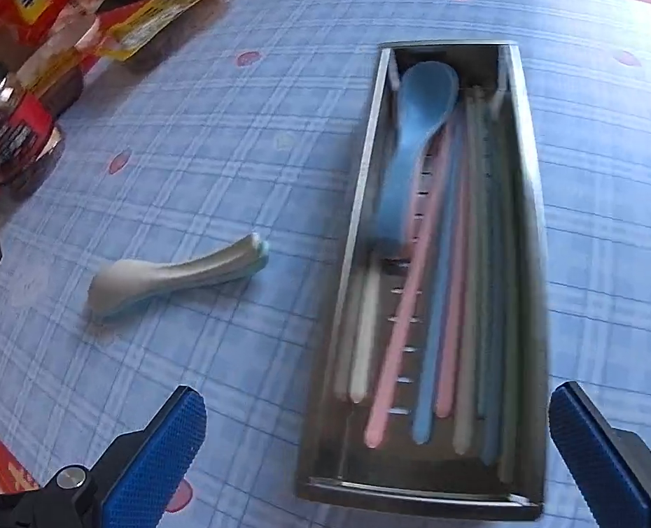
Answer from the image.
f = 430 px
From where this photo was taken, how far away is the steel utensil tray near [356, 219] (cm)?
Approx. 21.2 centimetres.
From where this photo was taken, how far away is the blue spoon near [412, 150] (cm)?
Approx. 24.4 centimetres.
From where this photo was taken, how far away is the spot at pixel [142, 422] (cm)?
Approx. 23.5 centimetres.
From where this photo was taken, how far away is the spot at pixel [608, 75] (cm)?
Approx. 26.6 centimetres.
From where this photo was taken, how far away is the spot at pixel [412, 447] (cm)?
Approx. 18.8 centimetres.
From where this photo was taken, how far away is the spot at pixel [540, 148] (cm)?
Approx. 24.9 centimetres.
